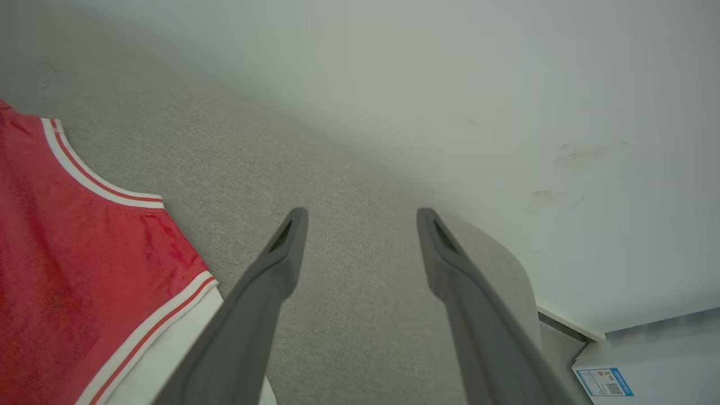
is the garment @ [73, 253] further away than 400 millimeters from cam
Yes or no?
No
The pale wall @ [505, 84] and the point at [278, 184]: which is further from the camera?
The pale wall @ [505, 84]
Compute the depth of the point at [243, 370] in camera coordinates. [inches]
2.4 inches
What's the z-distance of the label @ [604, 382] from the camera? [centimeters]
72.3 centimeters
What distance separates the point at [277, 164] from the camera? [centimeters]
34.8 centimeters
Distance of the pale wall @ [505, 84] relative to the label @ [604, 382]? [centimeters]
89.6 centimeters
